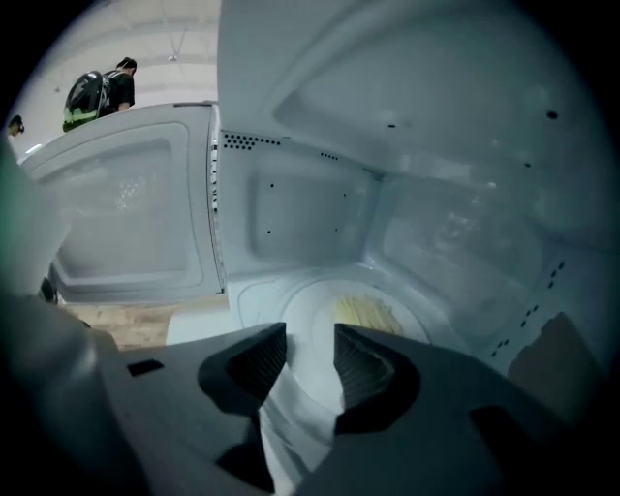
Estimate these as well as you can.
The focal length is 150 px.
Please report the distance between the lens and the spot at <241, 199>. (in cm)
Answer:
Somewhere near 14.9 cm.
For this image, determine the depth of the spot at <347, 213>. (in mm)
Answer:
252 mm or so.
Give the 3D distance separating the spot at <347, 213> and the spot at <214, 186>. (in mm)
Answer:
I get 205 mm.
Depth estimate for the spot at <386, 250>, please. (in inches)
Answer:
Roughly 11.3 in from the viewpoint.
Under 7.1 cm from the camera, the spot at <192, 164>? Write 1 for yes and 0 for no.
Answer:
0
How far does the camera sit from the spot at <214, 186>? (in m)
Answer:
Depth: 0.131 m.
